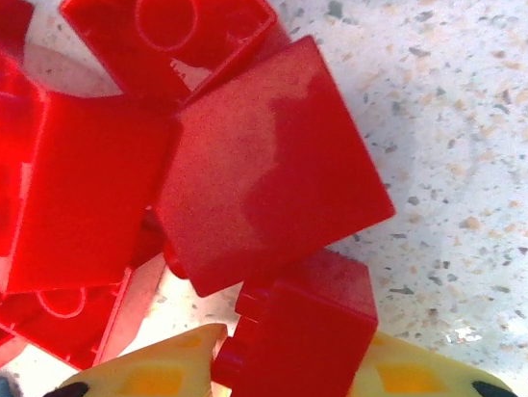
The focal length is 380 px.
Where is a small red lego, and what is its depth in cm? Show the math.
Location: (299, 354)
Edge pixels: (239, 322), (357, 368)
Apparent span = sqrt((357 - 239)^2 + (368 - 322)^2) = 127 px
Physical span: about 2.5 cm
Distance = focal length * physical span / apparent span = 380 * 2.5 / 127 = 7.5 cm
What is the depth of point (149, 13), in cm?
7.1
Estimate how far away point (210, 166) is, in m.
0.064
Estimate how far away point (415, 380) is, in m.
0.070
